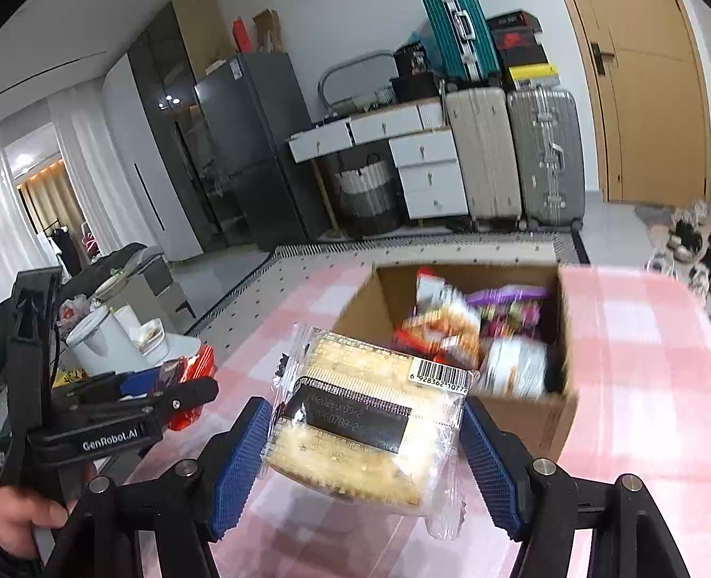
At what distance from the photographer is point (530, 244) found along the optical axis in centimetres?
138.8

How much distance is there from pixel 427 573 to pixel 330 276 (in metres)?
0.516

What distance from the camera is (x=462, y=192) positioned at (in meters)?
1.624

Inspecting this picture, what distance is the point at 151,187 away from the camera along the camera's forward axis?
2.622m

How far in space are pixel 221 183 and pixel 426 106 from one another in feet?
5.439

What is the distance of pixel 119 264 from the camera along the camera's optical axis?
1439mm

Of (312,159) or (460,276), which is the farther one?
(312,159)

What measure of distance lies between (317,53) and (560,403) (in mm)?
2473

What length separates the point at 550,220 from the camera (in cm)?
144.6

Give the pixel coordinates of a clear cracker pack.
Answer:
(368, 422)

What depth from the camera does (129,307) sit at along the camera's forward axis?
2.826 ft

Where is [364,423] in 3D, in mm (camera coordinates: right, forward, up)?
(3, 102, -45)

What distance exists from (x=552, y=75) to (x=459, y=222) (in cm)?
101.8

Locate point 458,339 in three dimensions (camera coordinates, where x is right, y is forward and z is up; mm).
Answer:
(78, 237, -37)

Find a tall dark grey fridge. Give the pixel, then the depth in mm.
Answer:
(264, 151), 1926 mm

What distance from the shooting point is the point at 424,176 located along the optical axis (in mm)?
1673

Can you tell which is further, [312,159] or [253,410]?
[312,159]

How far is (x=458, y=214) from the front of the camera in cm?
170.6
